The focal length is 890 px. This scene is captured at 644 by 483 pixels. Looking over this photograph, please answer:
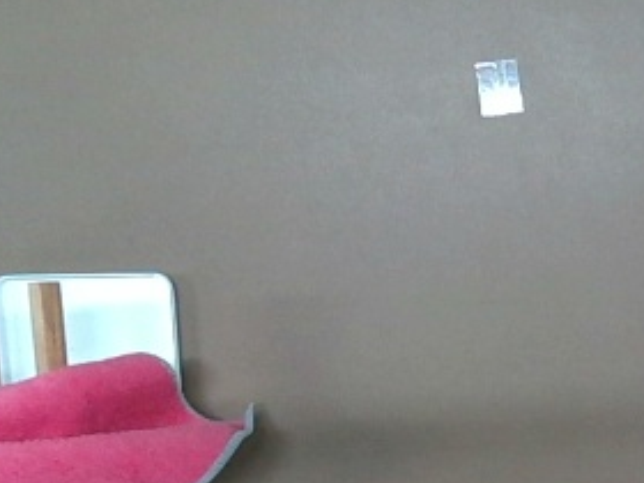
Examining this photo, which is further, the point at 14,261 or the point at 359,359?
the point at 14,261

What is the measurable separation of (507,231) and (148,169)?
213mm

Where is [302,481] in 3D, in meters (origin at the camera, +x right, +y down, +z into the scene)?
(-0.012, 0.147, 0.544)

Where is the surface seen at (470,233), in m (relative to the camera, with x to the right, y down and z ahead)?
(0.088, -0.005, 0.526)

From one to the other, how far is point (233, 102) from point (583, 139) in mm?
204

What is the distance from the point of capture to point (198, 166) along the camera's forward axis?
55.4 cm

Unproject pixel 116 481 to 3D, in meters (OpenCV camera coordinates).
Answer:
(-0.097, 0.115, 0.436)

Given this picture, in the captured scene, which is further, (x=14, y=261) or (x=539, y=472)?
(x=14, y=261)

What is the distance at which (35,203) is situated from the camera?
571mm

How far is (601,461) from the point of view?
20.16 inches

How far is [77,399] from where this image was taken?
0.451 meters

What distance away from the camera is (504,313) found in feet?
1.714

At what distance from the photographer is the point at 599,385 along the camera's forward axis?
51.2cm

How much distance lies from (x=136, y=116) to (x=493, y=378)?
259mm

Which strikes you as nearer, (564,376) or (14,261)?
(564,376)

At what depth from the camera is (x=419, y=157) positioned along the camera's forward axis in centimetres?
53.1

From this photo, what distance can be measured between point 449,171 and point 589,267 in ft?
0.329

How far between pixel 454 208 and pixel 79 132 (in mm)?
223

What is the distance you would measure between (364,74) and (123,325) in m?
0.206

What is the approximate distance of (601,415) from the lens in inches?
20.16

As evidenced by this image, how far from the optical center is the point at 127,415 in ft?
1.565
